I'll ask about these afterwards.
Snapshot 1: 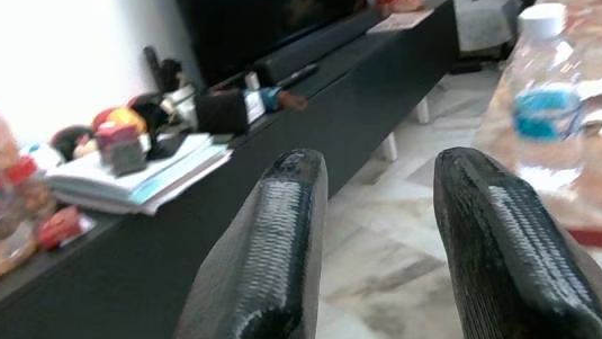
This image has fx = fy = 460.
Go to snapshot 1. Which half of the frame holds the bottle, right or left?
right

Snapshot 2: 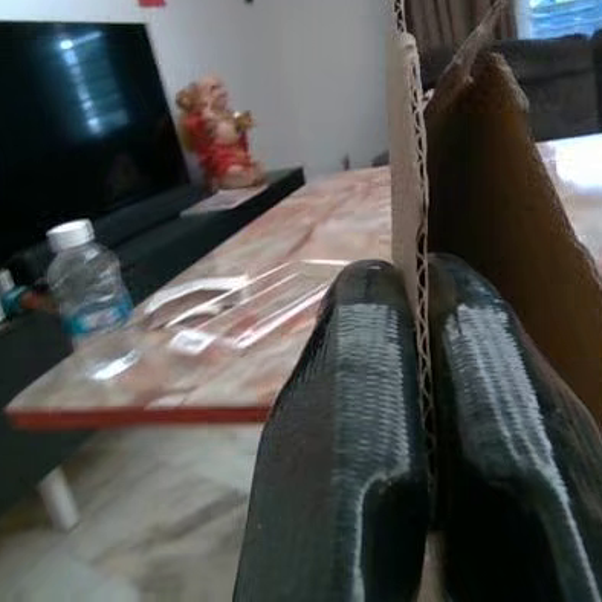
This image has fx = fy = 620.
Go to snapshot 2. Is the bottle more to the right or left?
left

